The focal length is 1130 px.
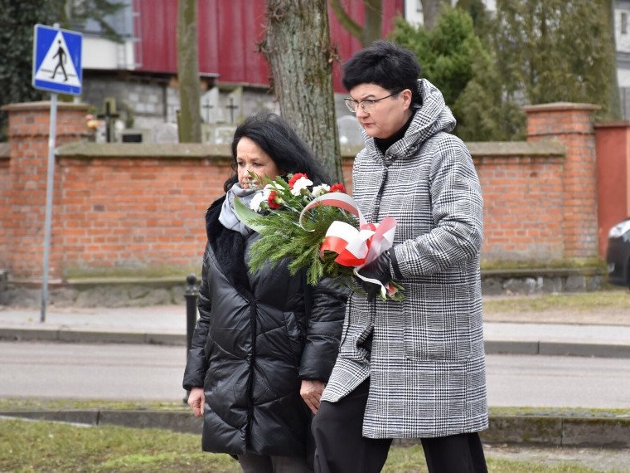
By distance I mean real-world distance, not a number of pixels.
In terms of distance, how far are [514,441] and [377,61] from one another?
3.78m

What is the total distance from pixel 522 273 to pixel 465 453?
13580 mm

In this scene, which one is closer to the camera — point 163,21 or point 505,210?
point 505,210

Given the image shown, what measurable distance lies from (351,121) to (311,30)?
15177 millimetres

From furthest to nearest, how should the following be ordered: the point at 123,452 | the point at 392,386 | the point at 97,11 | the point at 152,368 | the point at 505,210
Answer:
the point at 97,11 > the point at 505,210 > the point at 152,368 > the point at 123,452 > the point at 392,386

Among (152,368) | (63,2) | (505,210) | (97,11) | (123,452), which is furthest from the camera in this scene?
(97,11)

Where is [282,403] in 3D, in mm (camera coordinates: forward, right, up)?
(4166, -120, -613)

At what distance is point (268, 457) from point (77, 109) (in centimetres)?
1233

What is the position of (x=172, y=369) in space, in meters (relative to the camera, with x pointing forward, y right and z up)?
(11.11, -1.40, -1.30)

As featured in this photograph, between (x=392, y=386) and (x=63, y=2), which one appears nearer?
(x=392, y=386)

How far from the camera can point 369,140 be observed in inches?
160

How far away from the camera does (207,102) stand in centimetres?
3699

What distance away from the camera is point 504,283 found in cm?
1717

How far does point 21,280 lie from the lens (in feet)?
52.8

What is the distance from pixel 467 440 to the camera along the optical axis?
3.92 m

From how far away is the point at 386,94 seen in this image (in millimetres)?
3915

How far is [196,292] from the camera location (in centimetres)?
847

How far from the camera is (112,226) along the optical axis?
639 inches

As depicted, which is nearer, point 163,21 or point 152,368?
point 152,368

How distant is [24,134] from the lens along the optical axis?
16.0 metres

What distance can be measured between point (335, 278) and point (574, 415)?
143 inches

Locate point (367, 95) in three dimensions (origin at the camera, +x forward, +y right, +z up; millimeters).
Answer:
(3922, 182, 489)

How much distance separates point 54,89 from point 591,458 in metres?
9.36
